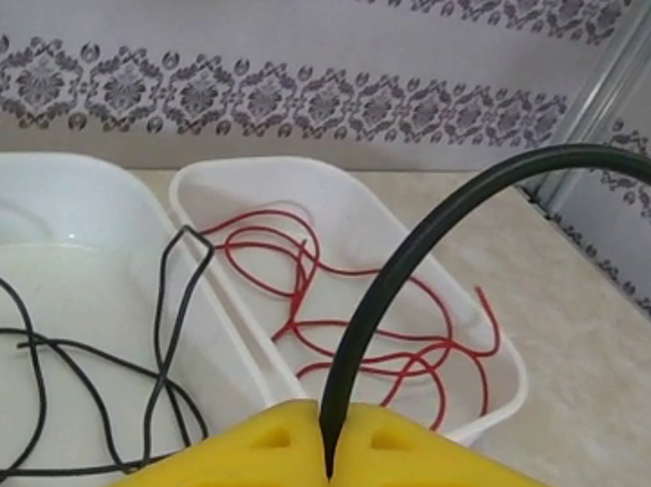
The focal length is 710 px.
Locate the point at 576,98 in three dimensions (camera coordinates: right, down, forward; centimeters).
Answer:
(27.9, -16.2, 77.8)

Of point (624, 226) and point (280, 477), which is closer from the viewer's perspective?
point (280, 477)

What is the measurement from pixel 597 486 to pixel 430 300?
0.162 m

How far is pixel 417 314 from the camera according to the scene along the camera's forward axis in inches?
19.93

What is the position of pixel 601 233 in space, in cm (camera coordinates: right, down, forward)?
(31.1, -1.2, 80.0)

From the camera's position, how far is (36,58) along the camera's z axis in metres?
0.468

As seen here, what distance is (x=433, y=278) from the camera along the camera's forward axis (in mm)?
491

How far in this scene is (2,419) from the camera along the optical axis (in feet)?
1.176

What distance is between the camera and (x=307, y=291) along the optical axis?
1.696 ft

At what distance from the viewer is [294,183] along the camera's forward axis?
1.780 feet

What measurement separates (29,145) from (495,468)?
0.500 metres

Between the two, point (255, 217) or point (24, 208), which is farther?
point (255, 217)

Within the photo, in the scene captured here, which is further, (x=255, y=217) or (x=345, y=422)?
(x=255, y=217)

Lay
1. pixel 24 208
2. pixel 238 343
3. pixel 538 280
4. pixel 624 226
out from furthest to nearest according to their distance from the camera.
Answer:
pixel 624 226
pixel 538 280
pixel 24 208
pixel 238 343

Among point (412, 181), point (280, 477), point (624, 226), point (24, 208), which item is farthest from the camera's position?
point (624, 226)

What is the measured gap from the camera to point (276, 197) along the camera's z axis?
1.788 feet

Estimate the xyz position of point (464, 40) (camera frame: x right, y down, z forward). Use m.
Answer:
(0.129, -0.188, 0.644)

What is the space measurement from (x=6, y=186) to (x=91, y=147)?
4.60 inches

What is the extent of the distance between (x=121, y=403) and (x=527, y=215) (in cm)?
49.3

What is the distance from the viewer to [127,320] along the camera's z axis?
17.17 inches

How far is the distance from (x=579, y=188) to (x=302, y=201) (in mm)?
413

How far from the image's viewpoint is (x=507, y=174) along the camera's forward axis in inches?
3.68

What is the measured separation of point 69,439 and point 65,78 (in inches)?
9.91
